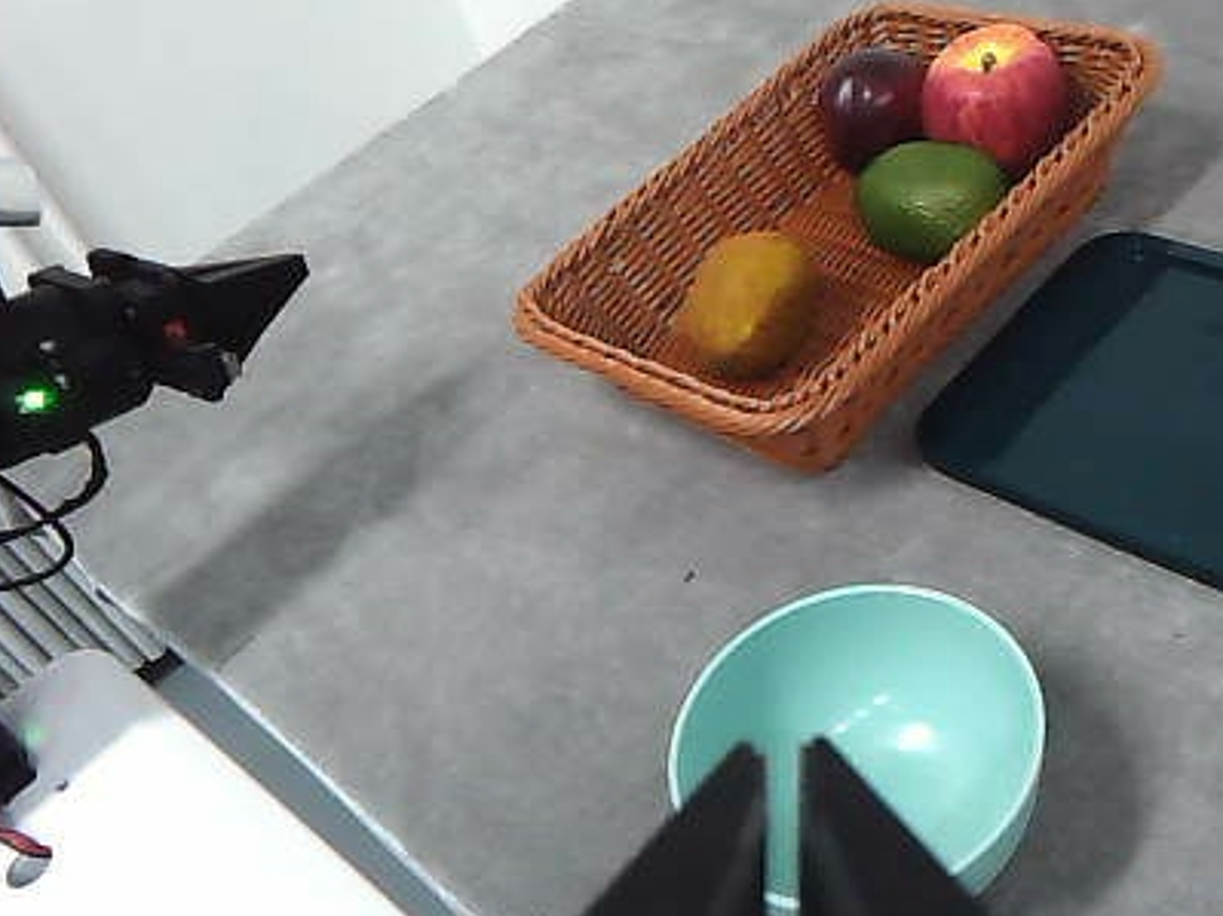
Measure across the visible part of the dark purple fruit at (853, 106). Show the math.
Physical size ≈ 5.1 cm
Edge pixels: (818, 103), (916, 113)
Size in pixels = √((916 - 818)² + (113 - 103)²) = 99 px
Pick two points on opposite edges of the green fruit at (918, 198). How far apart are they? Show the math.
Physical size ≈ 6.2 cm
Edge pixels: (875, 242), (971, 147)
Size in pixels = √((971 - 875)² + (242 - 147)²) = 135 px
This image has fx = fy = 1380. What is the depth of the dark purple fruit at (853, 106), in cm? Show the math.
Depth = focal length · physical size / size in pixels = 1380 · 5.1 / 99 = 71.1 cm
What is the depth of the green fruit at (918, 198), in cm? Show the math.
Depth = focal length · physical size / size in pixels = 1380 · 6.2 / 135 = 63.4 cm
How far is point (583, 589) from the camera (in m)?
0.59
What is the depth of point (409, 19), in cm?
162.6
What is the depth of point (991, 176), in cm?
62.6
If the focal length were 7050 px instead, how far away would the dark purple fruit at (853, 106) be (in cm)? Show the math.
Depth = focal length · physical size / size in pixels = 7050 · 5.1 / 99 = 363.2 cm
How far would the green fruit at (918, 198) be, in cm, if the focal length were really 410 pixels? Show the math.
Depth = focal length · physical size / size in pixels = 410 · 6.2 / 135 = 18.8 cm
